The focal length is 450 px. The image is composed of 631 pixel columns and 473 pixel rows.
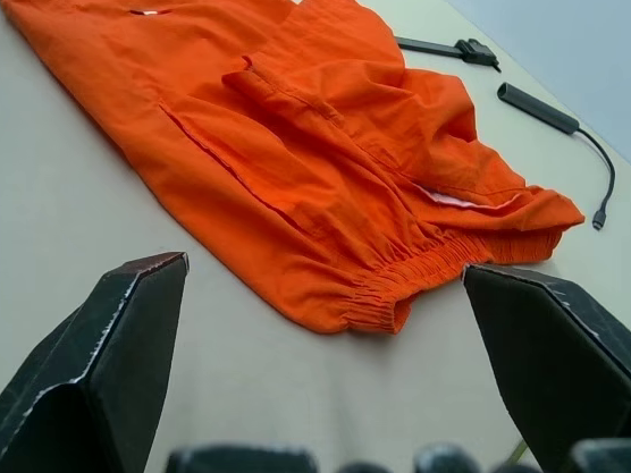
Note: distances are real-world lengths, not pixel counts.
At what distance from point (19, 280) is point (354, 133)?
0.229m

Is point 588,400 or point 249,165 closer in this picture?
point 588,400

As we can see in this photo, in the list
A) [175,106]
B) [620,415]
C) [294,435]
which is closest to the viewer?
[620,415]

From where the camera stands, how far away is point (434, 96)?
13.94 inches

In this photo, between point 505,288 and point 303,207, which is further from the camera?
point 303,207

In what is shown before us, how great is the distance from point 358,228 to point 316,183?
39 millimetres

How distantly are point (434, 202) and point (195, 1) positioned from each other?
274 millimetres

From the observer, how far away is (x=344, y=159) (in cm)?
31.2

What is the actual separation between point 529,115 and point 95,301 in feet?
1.967

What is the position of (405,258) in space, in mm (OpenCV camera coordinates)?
(57, 13, 289)

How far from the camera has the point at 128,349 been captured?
0.065 m

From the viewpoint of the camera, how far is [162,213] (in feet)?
0.847

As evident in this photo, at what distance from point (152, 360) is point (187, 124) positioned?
0.772 feet

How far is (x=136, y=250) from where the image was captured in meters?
0.235

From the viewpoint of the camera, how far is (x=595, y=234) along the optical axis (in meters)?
0.442

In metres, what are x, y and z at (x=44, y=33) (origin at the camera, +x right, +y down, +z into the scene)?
(-0.172, -0.130, 0.277)

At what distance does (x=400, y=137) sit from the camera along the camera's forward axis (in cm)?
33.6

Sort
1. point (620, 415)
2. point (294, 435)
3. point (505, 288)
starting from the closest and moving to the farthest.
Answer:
point (620, 415)
point (505, 288)
point (294, 435)

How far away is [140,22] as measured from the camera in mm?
333

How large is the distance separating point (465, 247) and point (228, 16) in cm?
27.4

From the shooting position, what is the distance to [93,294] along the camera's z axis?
6.9 cm

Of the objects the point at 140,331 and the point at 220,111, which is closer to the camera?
the point at 140,331

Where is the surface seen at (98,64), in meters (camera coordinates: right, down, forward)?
(-0.139, -0.111, 0.281)
